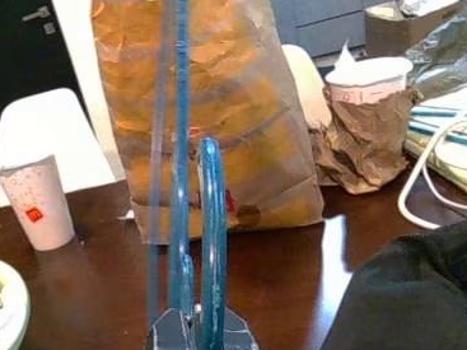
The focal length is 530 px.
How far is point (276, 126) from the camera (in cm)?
48.2
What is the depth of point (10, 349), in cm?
33.6
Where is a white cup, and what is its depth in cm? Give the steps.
Position in the image: (33, 187)
Edge pixels: (21, 166), (43, 249)
Size in the image = sqrt((43 - 21)^2 + (249 - 166)^2) = 86 px
Physical size ≈ 11.3 cm
Distance = focal length * physical size / size in the image = 530 * 11.3 / 86 = 69.6 cm
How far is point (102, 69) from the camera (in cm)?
47.4
